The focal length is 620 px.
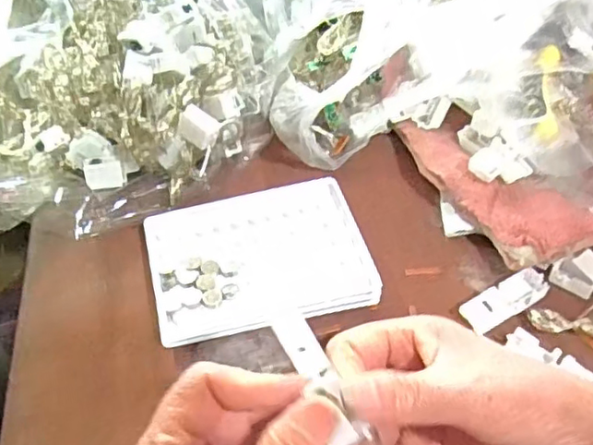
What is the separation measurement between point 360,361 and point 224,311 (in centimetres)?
11.3

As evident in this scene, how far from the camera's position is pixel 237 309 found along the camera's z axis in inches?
14.00

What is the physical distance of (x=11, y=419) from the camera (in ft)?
1.072

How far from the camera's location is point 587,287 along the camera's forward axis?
376mm

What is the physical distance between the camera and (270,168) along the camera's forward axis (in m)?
0.456

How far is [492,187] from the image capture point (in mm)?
406

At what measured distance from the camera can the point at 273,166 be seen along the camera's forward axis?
0.458m

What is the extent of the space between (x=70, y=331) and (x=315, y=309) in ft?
0.483

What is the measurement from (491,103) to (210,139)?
0.189 metres

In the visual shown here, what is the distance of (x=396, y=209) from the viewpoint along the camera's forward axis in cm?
42.8

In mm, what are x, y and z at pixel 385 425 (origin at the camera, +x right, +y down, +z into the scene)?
(32, 73, 224)

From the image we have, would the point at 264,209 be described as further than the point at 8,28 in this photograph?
No

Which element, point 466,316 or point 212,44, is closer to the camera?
point 466,316

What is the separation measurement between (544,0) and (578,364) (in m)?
0.258

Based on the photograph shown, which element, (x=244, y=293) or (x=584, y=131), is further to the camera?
(x=584, y=131)

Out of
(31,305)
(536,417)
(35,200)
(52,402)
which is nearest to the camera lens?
(536,417)

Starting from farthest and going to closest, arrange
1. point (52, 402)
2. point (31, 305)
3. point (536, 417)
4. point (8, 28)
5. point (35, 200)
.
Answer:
point (8, 28) → point (35, 200) → point (31, 305) → point (52, 402) → point (536, 417)

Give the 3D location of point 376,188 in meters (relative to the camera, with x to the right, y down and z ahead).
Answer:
(0.057, -0.024, 0.442)

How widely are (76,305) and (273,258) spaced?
0.414ft

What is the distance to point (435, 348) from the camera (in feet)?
0.855

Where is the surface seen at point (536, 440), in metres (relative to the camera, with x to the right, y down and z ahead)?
(0.089, 0.081, 0.235)

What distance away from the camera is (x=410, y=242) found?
408 millimetres

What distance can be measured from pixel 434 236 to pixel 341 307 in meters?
0.088
